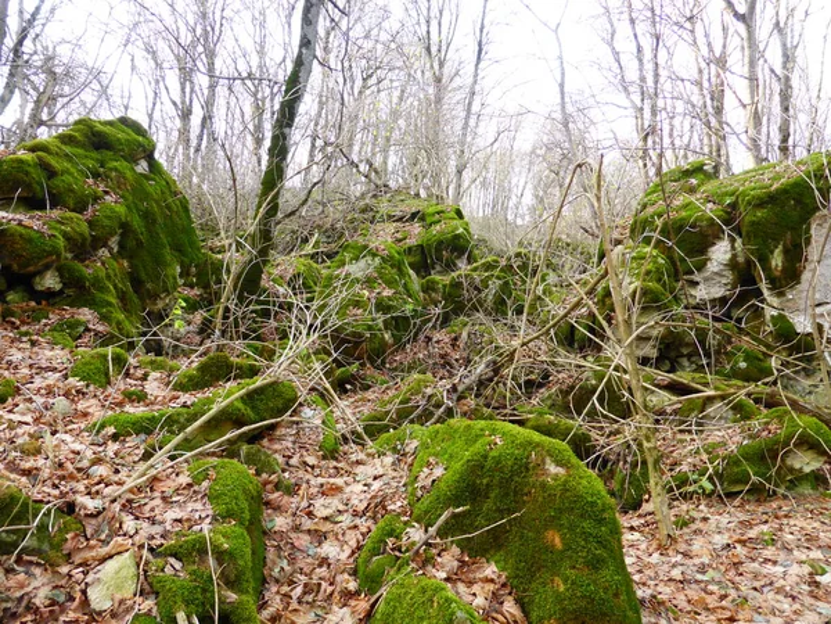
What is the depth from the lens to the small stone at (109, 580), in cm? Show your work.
Edge pixels: (86, 595), (138, 569)
Actual span across the view ≈ 30.7 cm
Span in the image = √((138 - 86)² + (595 - 569)²) = 58 px
Focal length ≈ 480 px
Distance = focal length · actual span / span in the image = 480 · 30.7 / 58 = 254.1 cm
